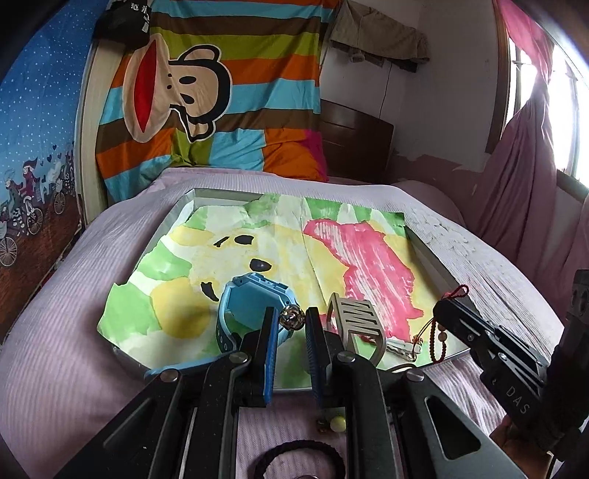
deeper object, the grey tray located at 184,206 vs the surface at 384,240: the surface at 384,240
pixel of the pale green bead: 337,424
viewer distance to the surface at 408,132: 1.33m
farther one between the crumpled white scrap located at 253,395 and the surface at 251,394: not in this picture
